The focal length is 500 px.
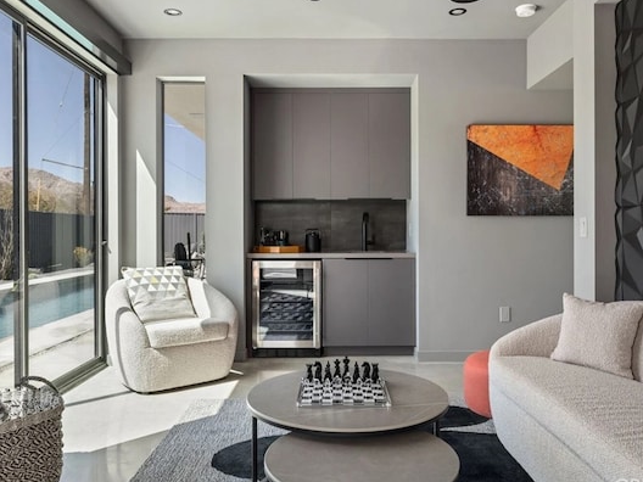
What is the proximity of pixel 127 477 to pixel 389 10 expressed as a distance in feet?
11.2

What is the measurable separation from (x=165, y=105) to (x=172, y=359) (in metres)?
2.30

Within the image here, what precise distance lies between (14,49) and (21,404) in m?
2.12

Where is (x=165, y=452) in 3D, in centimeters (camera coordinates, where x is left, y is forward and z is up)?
(79, 256, -106)

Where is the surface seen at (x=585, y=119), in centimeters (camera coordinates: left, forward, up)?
(-162, 305, 74)

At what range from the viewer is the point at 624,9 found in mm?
2865

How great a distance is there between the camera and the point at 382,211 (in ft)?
16.6

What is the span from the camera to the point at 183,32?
4192mm

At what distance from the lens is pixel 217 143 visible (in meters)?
4.35

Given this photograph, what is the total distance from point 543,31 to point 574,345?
2.72 m

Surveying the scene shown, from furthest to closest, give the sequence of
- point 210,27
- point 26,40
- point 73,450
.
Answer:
point 210,27, point 26,40, point 73,450

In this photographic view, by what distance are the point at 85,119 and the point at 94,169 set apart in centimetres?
41

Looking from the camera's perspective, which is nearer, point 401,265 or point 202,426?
point 202,426

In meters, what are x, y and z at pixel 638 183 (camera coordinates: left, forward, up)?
(-1.74, 2.72, 0.32)

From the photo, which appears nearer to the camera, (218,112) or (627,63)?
(627,63)

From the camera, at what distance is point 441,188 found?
14.4 feet

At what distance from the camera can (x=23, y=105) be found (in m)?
3.12

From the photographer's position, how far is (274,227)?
506cm

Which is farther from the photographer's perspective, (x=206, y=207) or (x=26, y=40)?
(x=206, y=207)

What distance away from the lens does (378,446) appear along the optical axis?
1.82 meters

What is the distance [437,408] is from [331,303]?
2508 millimetres

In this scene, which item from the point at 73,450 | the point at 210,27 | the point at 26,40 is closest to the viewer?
the point at 73,450

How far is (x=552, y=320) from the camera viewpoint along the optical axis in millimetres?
2807
